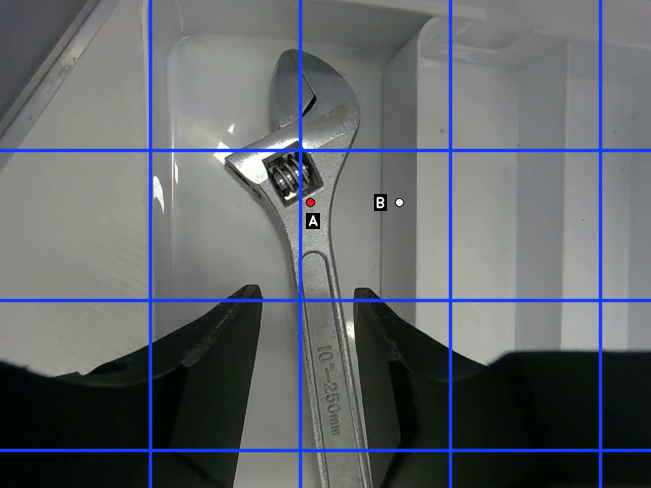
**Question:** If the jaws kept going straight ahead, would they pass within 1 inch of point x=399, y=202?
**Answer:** no

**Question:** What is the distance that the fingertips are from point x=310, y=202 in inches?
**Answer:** 2.0 inches

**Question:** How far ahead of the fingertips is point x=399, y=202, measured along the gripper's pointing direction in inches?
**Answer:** 2.3 inches

